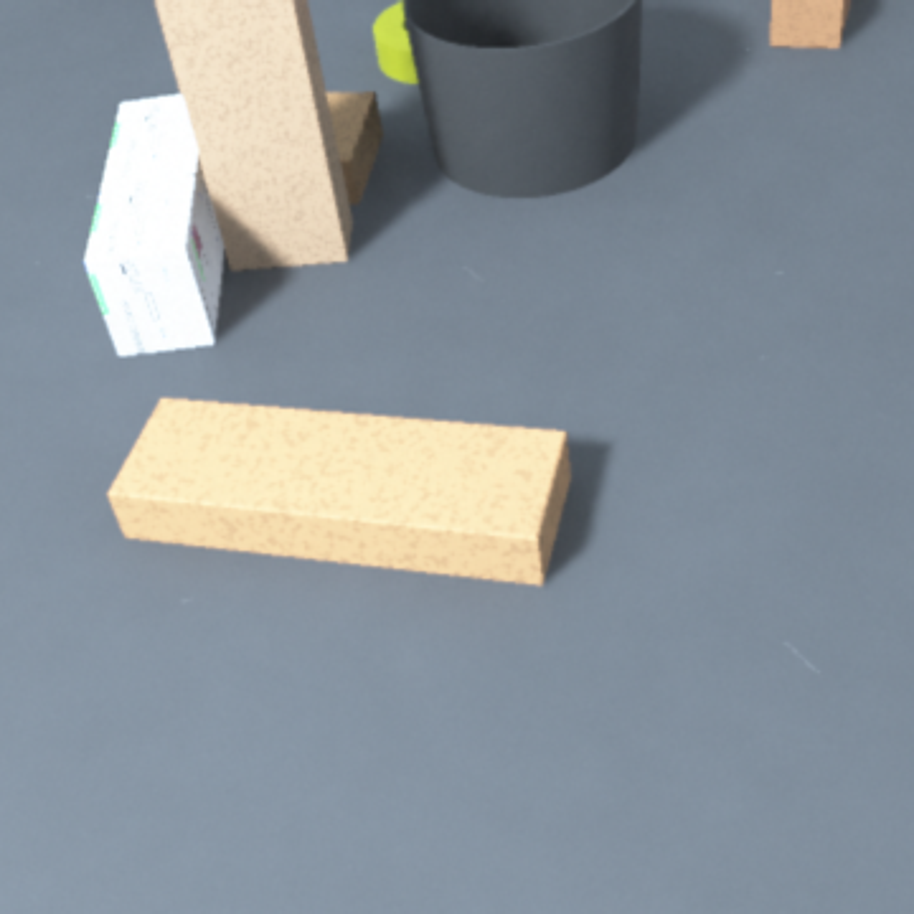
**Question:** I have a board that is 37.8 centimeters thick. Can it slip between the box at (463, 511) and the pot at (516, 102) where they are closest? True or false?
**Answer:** False.

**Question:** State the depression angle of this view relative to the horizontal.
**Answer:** 44 deg.

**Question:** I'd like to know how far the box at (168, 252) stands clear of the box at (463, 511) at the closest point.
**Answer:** 6.0 centimeters.

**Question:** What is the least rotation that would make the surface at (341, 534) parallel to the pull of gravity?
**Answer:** 0 deg.

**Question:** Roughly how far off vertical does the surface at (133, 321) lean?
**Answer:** 0 deg.

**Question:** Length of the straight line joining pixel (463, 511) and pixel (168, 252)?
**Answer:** 18.0 centimeters.

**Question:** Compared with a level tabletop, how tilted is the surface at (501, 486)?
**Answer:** 0 deg.

